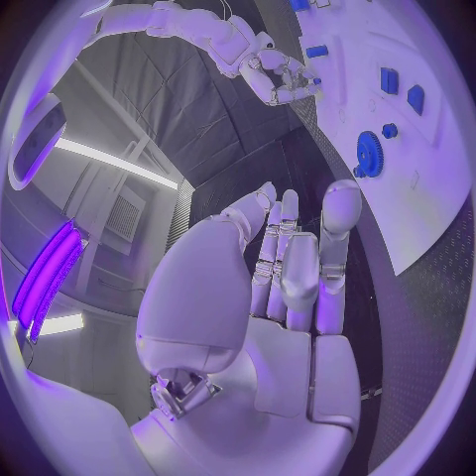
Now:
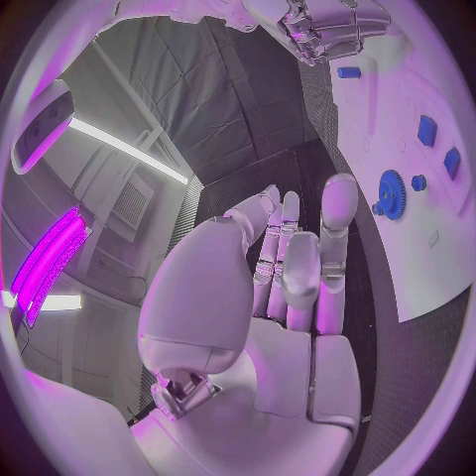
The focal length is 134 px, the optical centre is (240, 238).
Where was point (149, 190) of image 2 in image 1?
[140, 201]
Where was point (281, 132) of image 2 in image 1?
[265, 124]
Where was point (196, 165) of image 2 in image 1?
[185, 168]
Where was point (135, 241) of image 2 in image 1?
[131, 253]
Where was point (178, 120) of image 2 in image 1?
[163, 126]
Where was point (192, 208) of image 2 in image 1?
[185, 212]
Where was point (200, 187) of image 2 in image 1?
[191, 190]
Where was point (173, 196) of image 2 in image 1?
[165, 204]
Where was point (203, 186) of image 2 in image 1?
[194, 189]
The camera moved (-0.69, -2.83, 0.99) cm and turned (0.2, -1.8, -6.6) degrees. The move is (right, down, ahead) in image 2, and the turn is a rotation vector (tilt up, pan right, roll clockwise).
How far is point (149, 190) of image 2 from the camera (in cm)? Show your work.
Same point in image 1: (140, 201)
Lens distortion: too large to triangulate
Estimated depth ≈ 157.0 cm
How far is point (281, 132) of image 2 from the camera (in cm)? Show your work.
Same point in image 1: (265, 124)
Lens distortion: too large to triangulate
Estimated depth ≈ 103.1 cm
